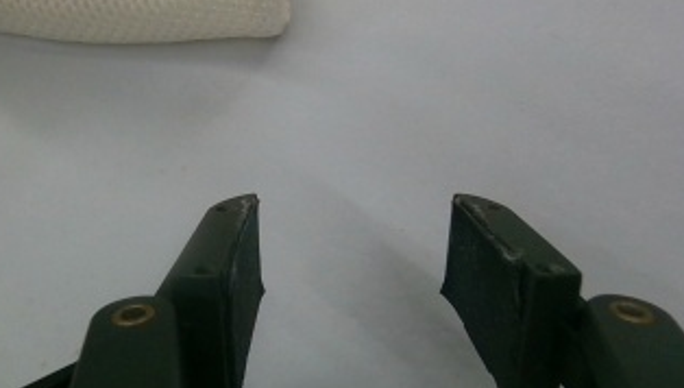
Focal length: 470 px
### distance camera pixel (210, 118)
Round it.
17 cm

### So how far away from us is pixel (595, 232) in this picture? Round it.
13 cm

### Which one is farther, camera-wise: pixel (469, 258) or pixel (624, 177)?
Pixel (624, 177)

